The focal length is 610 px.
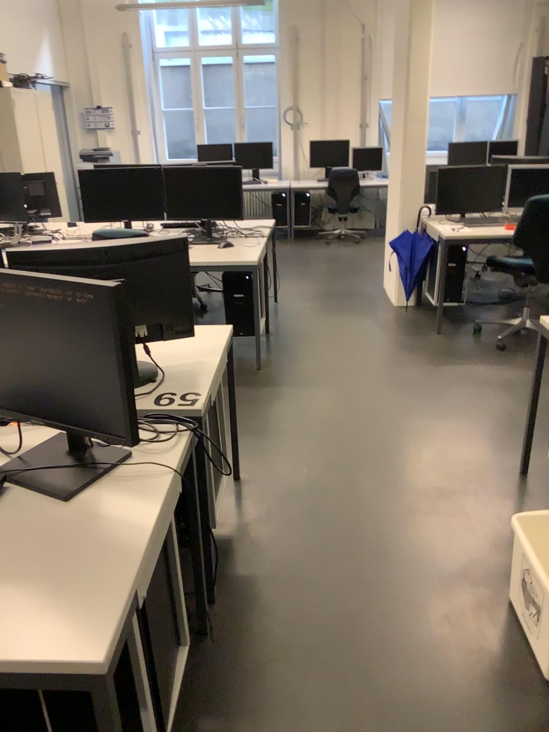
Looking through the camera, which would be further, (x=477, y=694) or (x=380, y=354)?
(x=380, y=354)

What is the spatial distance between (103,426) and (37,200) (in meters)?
3.50

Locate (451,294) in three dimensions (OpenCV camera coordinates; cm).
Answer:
(139, -50, 473)

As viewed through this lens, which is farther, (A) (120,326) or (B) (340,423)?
(B) (340,423)

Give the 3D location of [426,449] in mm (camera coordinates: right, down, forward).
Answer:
(745, 443, 2953)

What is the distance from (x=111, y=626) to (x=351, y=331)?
3.80 meters

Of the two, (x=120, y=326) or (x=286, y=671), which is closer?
(x=120, y=326)

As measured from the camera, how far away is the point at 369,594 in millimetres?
2053

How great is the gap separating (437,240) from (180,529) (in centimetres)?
363

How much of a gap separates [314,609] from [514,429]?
161cm

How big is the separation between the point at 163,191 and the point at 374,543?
2908 millimetres

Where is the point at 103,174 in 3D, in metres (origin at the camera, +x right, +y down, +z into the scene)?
(-1.18, -1.28, 4.21)

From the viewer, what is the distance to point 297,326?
15.8 ft

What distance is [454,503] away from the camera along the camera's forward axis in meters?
2.52

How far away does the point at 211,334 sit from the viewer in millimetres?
2383

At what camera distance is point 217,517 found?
250 cm

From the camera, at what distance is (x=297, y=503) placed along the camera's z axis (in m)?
2.57

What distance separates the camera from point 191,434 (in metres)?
1.77

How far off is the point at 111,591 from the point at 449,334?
3859mm

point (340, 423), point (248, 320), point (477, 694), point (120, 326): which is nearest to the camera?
point (120, 326)

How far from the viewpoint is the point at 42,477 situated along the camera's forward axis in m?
1.44

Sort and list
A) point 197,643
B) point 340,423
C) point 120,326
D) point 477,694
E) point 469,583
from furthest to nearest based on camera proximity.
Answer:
point 340,423
point 469,583
point 197,643
point 477,694
point 120,326

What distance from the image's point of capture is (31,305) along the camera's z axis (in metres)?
1.33
